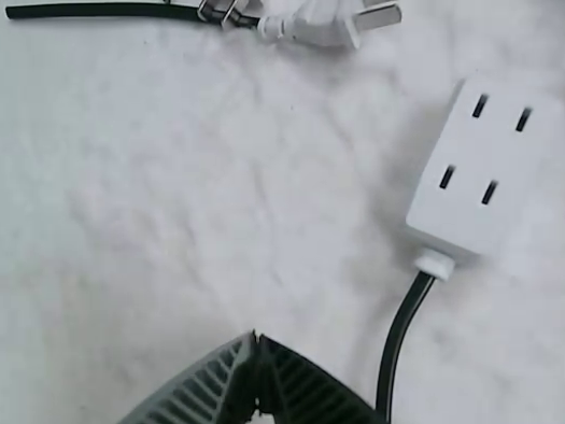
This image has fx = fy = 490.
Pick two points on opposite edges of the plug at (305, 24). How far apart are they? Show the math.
Actual size: about 4.4 cm
Opposite edges: (258, 24), (392, 24)
Size in pixels = 392 - 258 = 134 px
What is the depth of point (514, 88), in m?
0.124
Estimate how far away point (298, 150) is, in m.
0.156
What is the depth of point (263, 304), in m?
0.154
